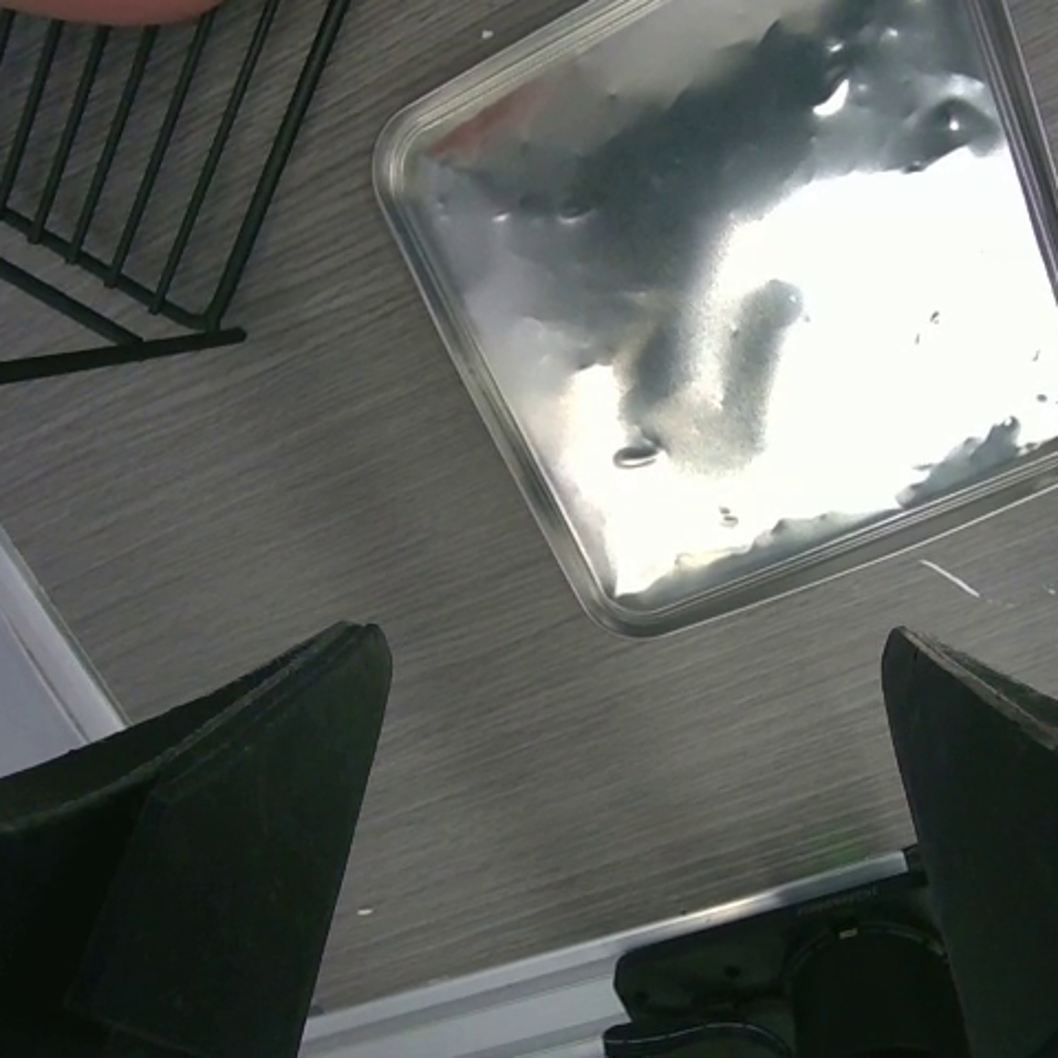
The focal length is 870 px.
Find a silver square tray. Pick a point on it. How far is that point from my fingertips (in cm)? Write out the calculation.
Where the fingertips would meet: at (632, 640), depth ≈ 14.9 cm
Silver square tray: at (741, 252), depth ≈ 26.8 cm
Ahead = object depth − fingertip depth = 26.8 − 14.9 = 11.9 cm
Right of the fingertips ≈ 3.1 cm
Down from the fingertips ≈ -10.5 cm
Straight-line distance = √(ahead² + right² + down²) = √(11.9² + 3.1² + (-10.5)²) = 16.2 cm
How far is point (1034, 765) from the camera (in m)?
0.09
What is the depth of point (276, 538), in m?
0.31
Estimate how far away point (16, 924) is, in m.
0.06
